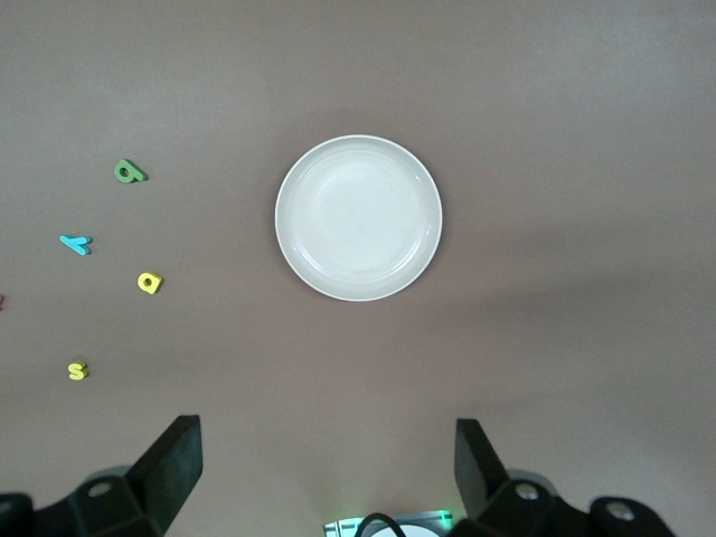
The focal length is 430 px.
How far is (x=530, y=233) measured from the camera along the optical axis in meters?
0.539

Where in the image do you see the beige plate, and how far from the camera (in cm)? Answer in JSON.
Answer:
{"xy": [358, 218], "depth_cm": 53.2}

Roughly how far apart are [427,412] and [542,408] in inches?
6.32

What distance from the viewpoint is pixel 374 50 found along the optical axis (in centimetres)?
48.6

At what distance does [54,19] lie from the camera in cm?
47.9

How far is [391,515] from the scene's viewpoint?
2.149ft

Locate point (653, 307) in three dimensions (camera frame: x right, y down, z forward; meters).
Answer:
(0.385, 0.048, 0.564)

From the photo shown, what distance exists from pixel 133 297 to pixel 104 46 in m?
0.299

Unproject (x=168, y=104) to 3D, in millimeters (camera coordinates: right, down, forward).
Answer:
(-225, -193, 502)

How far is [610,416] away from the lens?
23.91 inches

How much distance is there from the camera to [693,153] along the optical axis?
51.4 cm

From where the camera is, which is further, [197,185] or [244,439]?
[244,439]

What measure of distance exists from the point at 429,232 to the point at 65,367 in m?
0.527

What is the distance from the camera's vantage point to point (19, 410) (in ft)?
1.997

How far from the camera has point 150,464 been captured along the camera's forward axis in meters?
0.117

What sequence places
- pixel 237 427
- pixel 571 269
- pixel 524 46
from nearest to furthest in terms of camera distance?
1. pixel 524 46
2. pixel 571 269
3. pixel 237 427

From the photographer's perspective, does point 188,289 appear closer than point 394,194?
No

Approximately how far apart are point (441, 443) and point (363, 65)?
0.512m
